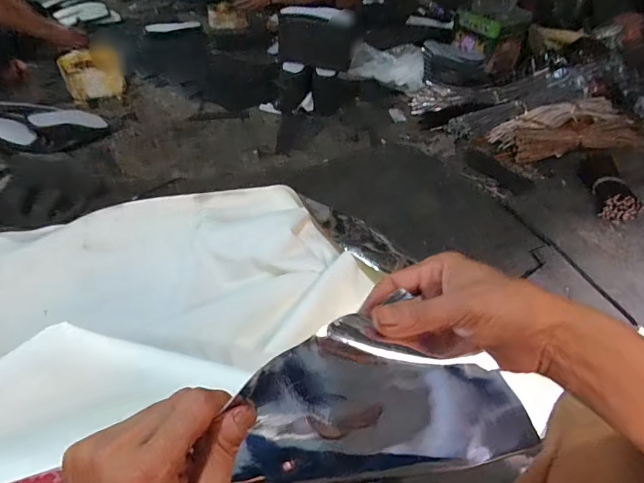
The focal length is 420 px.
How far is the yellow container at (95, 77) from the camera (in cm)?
150.9
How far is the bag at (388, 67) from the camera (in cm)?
167.7
